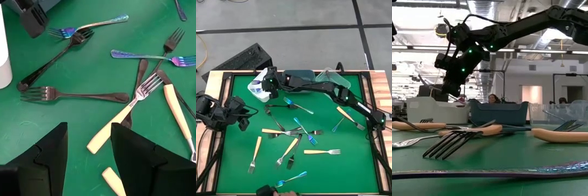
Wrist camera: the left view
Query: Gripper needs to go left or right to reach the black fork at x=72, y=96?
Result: left
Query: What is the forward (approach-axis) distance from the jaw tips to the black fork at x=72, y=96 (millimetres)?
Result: 216 millimetres
